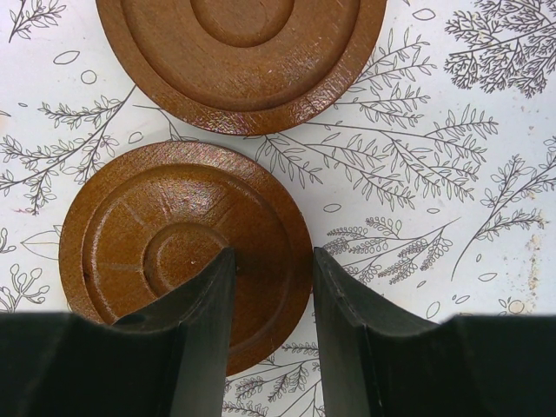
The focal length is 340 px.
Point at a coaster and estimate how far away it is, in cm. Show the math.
Pixel: (240, 67)
Edges: (124, 67), (362, 67)
Apparent size = 362 − 124 = 238 px
Actual size ≈ 9.3 cm
Depth = focal length × actual size / apparent size = 340 × 9.3 / 238 = 13.3 cm
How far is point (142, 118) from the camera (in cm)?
14.5
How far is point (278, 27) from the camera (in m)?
0.13
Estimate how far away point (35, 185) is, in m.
0.15
